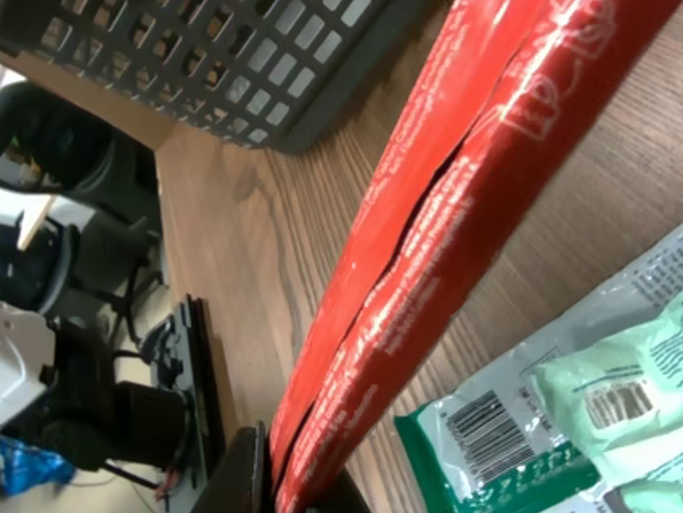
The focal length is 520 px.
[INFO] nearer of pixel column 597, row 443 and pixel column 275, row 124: pixel column 597, row 443
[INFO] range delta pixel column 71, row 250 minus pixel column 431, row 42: 179.8 centimeters
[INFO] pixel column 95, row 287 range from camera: 237.0 centimeters
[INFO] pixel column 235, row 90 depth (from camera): 44.3 centimeters
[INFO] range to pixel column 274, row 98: 44.6 centimeters
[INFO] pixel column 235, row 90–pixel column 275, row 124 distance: 4.6 centimeters
